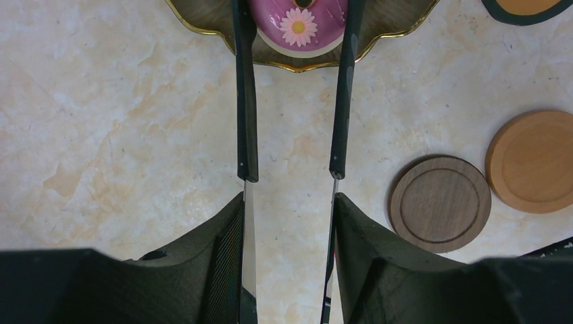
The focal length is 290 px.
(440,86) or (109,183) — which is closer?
(440,86)

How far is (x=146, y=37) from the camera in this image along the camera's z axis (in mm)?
254

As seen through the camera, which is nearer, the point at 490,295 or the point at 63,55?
the point at 490,295

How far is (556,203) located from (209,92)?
31.8 centimetres

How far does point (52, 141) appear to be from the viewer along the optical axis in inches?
10.72

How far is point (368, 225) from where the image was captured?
101 mm

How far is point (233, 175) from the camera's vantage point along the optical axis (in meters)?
0.269

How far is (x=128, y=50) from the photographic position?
10.09 inches

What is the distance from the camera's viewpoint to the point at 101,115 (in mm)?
266

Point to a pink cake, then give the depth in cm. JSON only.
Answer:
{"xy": [298, 26], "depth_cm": 16.0}

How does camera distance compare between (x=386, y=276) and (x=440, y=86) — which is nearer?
(x=386, y=276)

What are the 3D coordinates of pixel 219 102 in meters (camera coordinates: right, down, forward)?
(-0.063, -0.053, 0.259)

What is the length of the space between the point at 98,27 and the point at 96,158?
0.385ft

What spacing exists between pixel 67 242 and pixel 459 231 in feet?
1.229

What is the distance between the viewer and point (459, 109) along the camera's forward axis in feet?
0.821

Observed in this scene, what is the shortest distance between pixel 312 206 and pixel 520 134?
7.42 inches

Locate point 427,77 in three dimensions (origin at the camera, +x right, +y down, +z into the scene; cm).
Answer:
(11.6, -7.2, 24.8)

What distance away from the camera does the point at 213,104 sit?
0.260 meters
